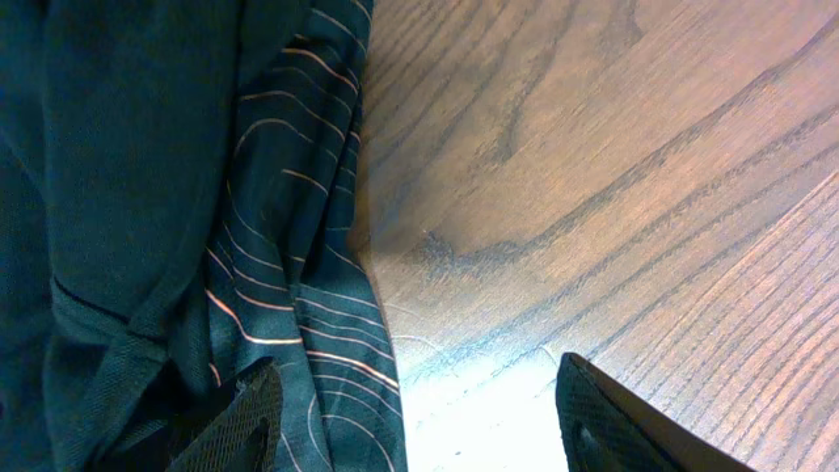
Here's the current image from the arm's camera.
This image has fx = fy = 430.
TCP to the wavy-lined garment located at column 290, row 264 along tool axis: 3.0 in
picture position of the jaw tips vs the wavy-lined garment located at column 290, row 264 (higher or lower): lower
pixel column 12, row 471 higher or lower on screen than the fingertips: lower
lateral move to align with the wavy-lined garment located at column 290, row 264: left 2.0 in
